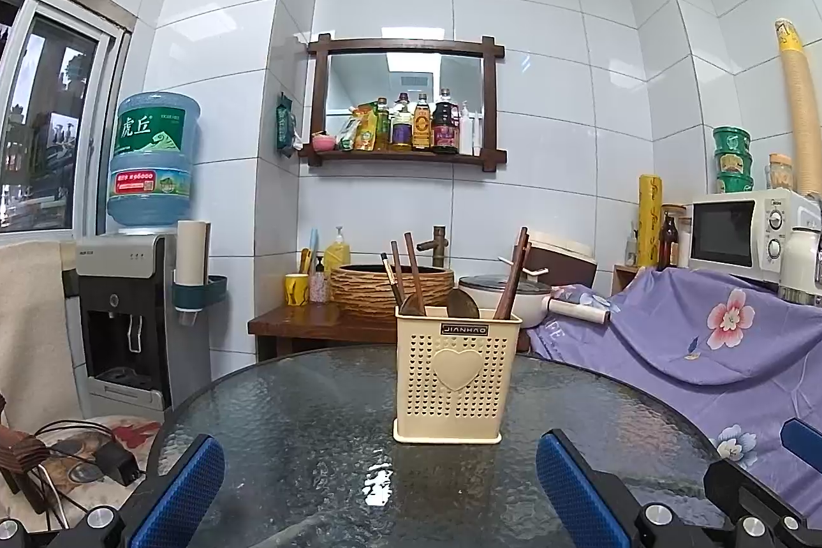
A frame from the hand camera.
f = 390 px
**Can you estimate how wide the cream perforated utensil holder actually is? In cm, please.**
13.0cm

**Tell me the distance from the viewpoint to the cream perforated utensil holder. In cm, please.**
43.1cm

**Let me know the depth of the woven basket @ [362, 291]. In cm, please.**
108.3cm

